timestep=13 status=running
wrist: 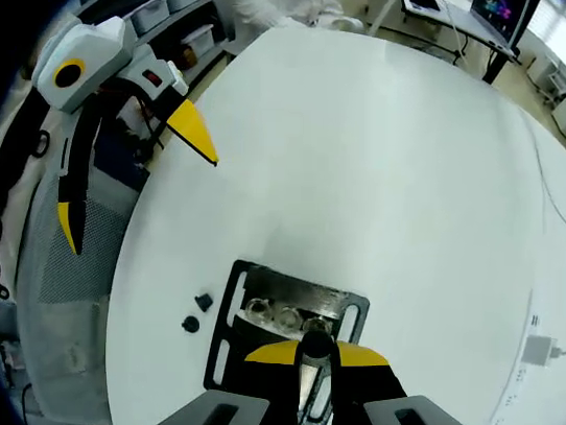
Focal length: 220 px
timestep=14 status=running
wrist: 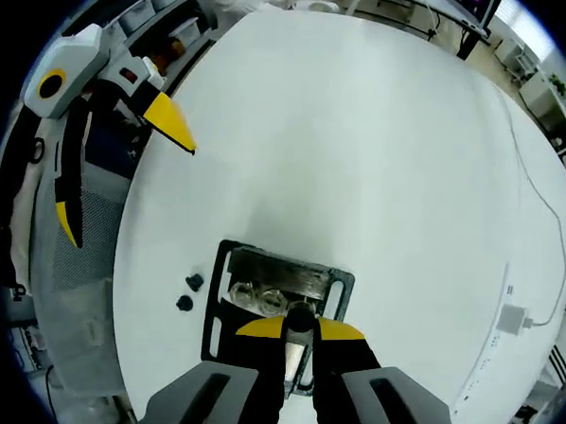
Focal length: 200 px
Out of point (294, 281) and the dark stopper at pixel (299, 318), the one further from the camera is point (294, 281).
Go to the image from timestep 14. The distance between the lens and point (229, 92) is 24.1 centimeters.
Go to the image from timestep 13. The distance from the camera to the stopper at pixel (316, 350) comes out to 10.6 centimeters.
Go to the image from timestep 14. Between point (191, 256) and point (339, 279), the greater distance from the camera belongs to point (191, 256).
